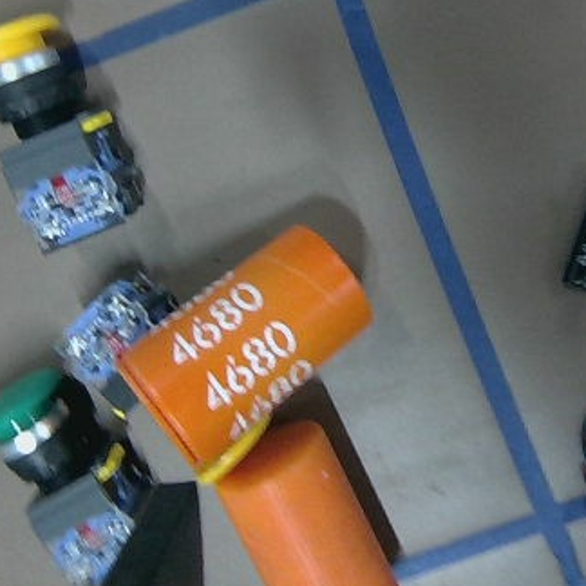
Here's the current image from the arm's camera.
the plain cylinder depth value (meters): 0.310
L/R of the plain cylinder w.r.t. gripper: left
